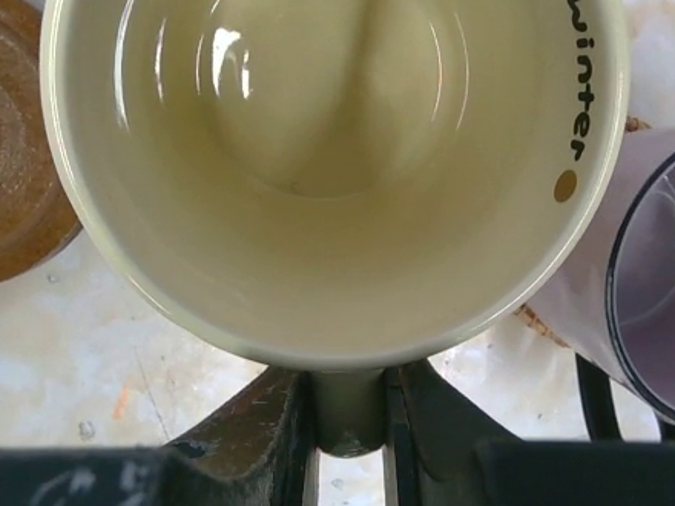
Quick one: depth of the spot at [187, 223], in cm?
11.3 centimeters
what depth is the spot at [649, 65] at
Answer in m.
0.240 meters
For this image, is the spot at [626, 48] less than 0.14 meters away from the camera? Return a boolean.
True
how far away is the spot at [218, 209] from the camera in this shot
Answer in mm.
124 millimeters
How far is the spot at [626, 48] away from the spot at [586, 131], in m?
0.014 meters
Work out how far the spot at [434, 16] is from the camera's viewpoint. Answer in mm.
128 millimeters
